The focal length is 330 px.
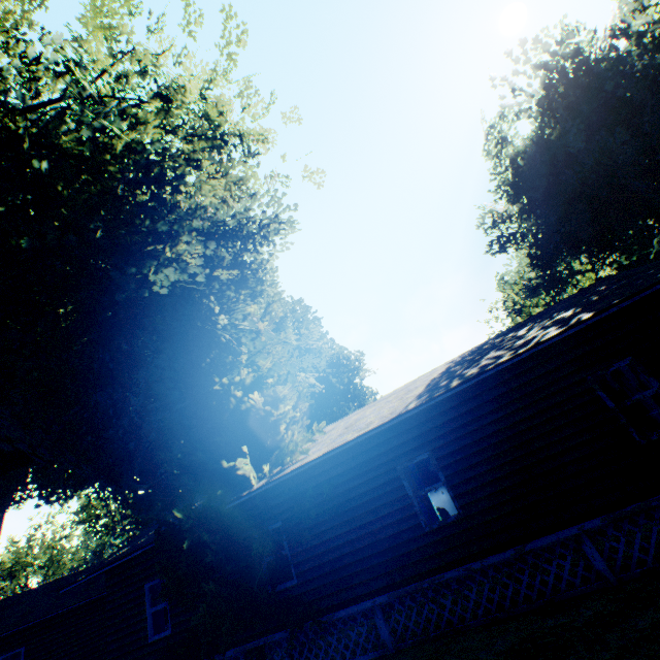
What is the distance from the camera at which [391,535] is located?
27.7ft

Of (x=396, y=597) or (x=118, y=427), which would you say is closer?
(x=396, y=597)

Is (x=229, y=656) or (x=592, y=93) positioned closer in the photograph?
(x=229, y=656)

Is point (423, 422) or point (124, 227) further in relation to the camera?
point (423, 422)

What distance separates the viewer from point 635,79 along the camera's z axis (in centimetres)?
1959

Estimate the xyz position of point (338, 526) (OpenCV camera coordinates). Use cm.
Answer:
(24, 541, 909)

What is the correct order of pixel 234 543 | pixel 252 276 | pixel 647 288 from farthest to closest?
1. pixel 252 276
2. pixel 234 543
3. pixel 647 288

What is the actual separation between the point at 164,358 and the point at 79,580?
7.92 metres

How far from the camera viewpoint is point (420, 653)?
7.12 metres

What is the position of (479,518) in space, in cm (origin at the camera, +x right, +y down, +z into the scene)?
(349, 440, 772)

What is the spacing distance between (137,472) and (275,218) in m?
12.6

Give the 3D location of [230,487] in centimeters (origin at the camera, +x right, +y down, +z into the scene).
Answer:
(-343, 542, 1137)

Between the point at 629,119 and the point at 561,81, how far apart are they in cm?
508

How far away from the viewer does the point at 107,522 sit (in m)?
39.1

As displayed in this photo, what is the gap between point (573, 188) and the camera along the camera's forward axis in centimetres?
2214

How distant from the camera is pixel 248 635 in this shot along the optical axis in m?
9.31

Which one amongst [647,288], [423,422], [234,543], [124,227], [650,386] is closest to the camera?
[647,288]

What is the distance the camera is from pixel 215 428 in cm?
1183

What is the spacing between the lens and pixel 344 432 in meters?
10.1

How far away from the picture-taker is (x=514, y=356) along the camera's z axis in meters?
7.24

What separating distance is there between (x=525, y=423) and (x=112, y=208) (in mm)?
11209

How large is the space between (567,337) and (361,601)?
8247 mm

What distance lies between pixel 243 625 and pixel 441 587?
516cm
